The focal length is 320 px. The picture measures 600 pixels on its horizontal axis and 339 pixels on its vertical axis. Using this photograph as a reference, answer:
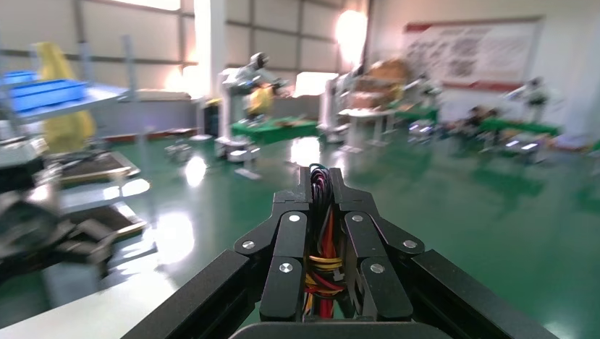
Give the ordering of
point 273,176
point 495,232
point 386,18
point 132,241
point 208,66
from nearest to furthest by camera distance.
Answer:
point 132,241 < point 495,232 < point 273,176 < point 208,66 < point 386,18

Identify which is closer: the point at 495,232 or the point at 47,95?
the point at 47,95

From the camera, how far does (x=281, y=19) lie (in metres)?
5.683

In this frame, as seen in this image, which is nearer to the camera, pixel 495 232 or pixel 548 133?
pixel 495 232

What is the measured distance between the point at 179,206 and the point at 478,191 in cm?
326.9

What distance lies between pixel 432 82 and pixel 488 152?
6.471ft

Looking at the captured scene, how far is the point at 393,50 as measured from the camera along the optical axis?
6676mm

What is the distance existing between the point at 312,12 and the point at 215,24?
2.184 meters

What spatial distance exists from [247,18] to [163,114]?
2.119 m

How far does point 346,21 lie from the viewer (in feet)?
20.744

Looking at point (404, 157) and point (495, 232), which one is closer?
point (495, 232)

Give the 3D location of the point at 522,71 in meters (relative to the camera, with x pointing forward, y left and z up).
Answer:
(5.401, -3.831, 1.679)

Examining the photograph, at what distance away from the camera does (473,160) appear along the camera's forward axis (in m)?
4.723

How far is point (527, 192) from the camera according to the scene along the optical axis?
3583 mm

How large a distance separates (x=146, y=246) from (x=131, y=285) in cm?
76.9

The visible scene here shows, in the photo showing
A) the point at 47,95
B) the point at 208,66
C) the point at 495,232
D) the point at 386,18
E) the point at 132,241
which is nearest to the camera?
the point at 47,95

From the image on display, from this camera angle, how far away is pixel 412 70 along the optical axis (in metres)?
6.553

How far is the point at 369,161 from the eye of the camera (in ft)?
15.045

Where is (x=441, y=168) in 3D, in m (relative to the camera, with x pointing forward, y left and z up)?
(4.344, -1.955, 0.018)

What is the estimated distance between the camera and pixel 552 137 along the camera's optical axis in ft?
16.153

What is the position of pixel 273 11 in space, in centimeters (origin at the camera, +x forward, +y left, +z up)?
(554.9, 45.8, 277.9)

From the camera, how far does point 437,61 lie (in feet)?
20.410

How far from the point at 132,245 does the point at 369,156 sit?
3.724 m
